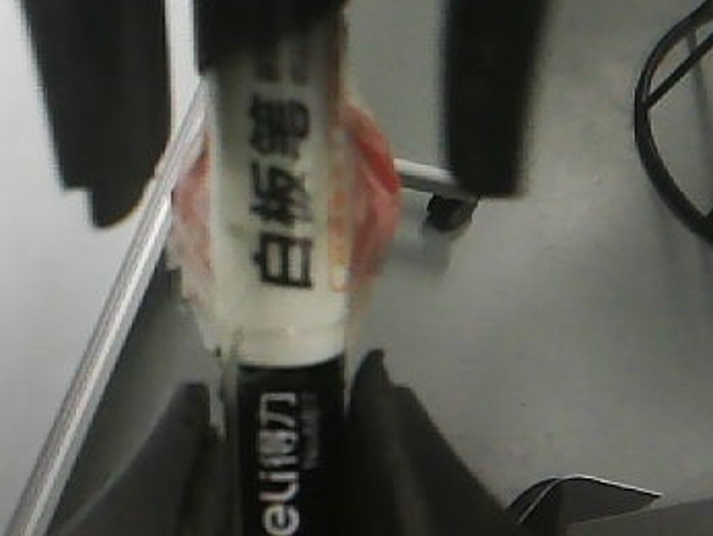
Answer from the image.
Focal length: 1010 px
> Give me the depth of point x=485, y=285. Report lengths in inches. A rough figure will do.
Looks like 53 in.
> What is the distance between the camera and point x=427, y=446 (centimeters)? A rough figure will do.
Close to 10 cm.
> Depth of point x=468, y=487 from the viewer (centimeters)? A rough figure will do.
The camera is 10 cm from point x=468, y=487.
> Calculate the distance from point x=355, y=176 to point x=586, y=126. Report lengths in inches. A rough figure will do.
Somewhere around 57 in.
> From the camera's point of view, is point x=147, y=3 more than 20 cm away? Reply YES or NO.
NO.
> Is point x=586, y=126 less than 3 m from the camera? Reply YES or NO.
YES.
